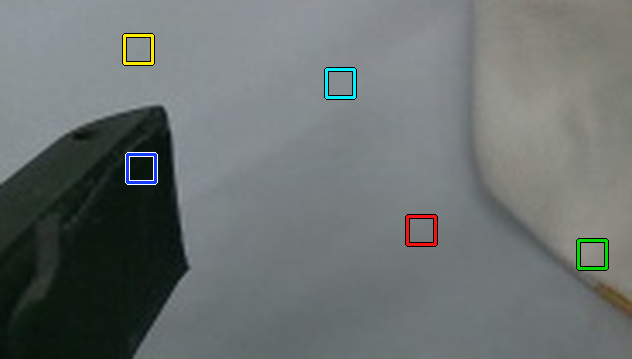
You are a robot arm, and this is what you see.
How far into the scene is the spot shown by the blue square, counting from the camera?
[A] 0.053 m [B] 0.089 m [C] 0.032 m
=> B
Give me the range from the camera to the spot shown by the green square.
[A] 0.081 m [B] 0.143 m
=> B
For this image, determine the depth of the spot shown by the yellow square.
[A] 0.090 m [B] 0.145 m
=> B
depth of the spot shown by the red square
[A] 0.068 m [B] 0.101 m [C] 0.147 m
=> C
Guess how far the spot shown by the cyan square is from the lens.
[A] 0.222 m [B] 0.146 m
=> B
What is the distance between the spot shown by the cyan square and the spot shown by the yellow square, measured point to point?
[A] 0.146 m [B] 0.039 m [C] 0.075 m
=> B
